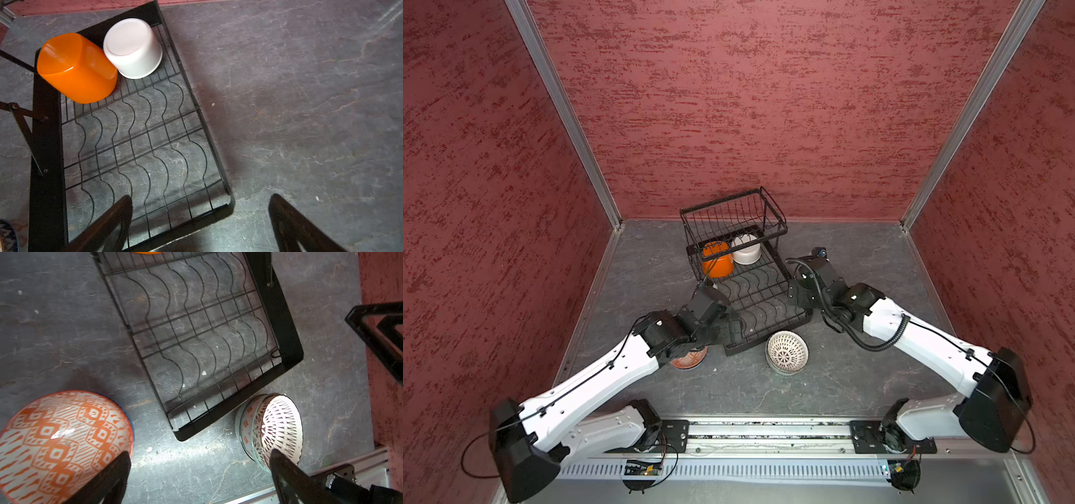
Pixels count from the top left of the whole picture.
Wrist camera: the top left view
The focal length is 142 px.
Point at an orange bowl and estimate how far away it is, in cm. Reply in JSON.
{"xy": [76, 67], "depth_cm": 24.0}
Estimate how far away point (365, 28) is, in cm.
30.6
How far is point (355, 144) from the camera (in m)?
0.247
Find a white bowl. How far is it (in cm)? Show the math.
Location: (132, 48)
Edges: (110, 61), (155, 36)
Apparent size = √((155 − 110)² + (61 − 36)²) = 51 px
Real size ≈ 9.8 cm
Depth = focal length × real size ÷ apparent size = 142 × 9.8 ÷ 51 = 27.3 cm
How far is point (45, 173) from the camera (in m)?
0.240
